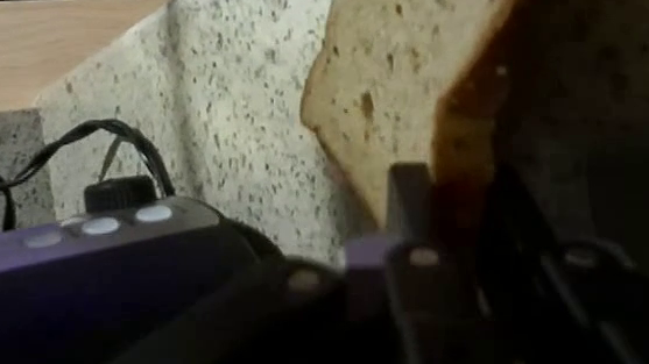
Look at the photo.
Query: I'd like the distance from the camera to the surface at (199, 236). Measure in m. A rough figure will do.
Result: The surface at (199, 236) sits about 0.29 metres away.
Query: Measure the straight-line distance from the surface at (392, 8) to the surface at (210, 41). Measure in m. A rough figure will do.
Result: Looks like 0.15 metres.
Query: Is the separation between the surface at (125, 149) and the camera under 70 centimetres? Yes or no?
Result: yes
